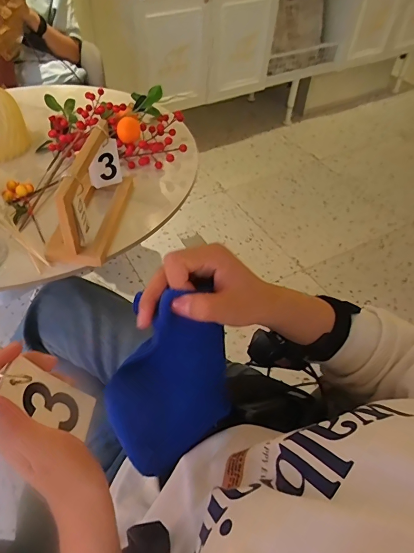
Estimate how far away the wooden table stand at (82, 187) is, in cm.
56.0
